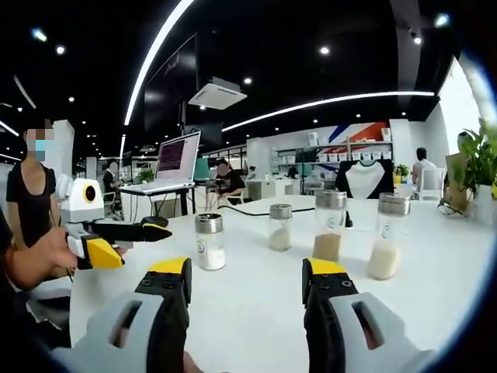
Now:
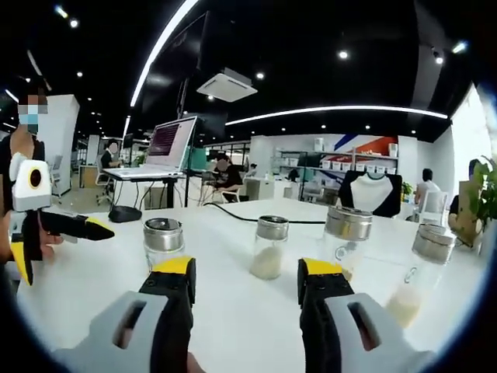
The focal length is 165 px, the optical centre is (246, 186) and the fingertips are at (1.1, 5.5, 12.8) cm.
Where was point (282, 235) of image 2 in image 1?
[288, 215]
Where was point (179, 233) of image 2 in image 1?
[220, 220]
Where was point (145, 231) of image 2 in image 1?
[197, 222]
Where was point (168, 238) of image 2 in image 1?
[214, 224]
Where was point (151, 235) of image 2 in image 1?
[202, 224]
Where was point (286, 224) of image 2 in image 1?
[290, 208]
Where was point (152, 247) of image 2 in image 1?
[203, 232]
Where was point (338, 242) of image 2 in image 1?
[326, 212]
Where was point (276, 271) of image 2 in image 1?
[288, 244]
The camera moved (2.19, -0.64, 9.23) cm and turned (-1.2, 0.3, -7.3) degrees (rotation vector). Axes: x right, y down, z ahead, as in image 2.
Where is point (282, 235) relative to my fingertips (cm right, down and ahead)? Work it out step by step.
Same point in image 1: (288, 215)
Lens distortion: small
With the camera's turn undone = (288, 215) rotated by (1.2, -0.3, 7.3) degrees = (283, 216)
Parallax in y = 216 - 235 = -19 px
Pixels from centre = 216 - 186 = 30 px
Depth = (focal length * move down - pixels from centre * move ahead) / parallax = (165 * (-0.64) - 30 * 9.23) / (-19) = (-105.6 - 276.9) / (-19) = -382.5 / (-19) = 20.1 cm
Right of the camera: about 4.6 cm
Down from the camera: about 6.4 cm
From the fingertips = (right, down, depth) - fingertips = (4.6, 6.4, 20.1) - (1.1, 5.5, 12.8) = (3.5, 0.9, 7.3) cm
Would closing now pinch that exact spot? no
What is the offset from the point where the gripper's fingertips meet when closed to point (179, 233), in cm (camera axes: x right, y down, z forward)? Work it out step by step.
Same point in image 1: (220, 220)
Lens distortion: too large to triangulate
Depth: about 15.5 cm
Right of the camera: about -6.9 cm
Down from the camera: about 4.8 cm
From the fingertips = (right, down, depth) - fingertips = (-6.9, 4.8, 15.5) - (1.1, 5.5, 12.8) = (-8.0, -0.7, 2.7) cm
Would closing now pinch that exact spot? no
